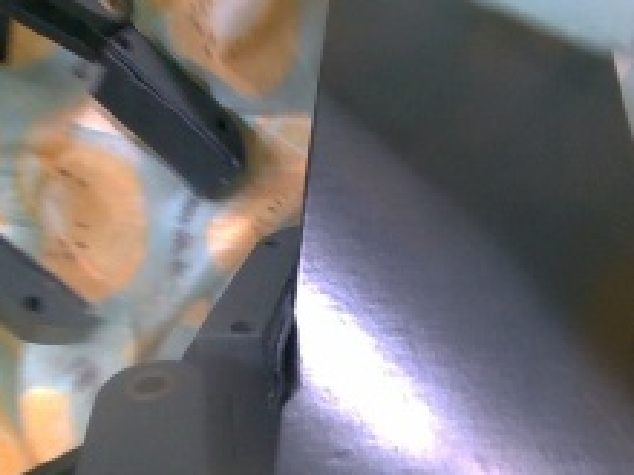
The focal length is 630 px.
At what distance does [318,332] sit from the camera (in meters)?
0.078

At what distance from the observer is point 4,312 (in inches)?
4.96

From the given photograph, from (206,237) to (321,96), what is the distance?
68 millimetres

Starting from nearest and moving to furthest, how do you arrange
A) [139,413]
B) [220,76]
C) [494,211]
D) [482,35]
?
[139,413], [494,211], [482,35], [220,76]

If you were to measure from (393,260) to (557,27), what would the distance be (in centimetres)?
7.6

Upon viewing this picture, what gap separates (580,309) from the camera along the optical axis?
76mm

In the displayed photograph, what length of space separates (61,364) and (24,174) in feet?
0.172

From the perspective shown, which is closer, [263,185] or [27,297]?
[27,297]

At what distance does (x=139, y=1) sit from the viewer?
0.533 feet

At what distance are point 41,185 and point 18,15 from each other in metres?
0.046

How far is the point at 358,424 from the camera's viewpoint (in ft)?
0.230

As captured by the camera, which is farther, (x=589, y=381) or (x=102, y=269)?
(x=102, y=269)

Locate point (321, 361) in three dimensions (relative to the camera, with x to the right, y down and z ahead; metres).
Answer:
(0.001, 0.015, 0.075)

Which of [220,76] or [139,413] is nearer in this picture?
[139,413]

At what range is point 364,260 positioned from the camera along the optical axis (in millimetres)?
83

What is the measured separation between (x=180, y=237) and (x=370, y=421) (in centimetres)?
10.5

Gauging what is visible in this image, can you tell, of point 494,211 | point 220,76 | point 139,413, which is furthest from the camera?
point 220,76

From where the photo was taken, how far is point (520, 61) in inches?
4.47

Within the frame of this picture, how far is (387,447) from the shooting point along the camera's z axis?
0.068 metres

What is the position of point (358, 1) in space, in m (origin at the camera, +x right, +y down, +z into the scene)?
(0.009, -0.050, 0.132)

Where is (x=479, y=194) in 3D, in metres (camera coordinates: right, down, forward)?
(0.024, -0.006, 0.089)

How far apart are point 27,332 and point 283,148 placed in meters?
0.069

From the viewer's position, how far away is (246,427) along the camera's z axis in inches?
2.89
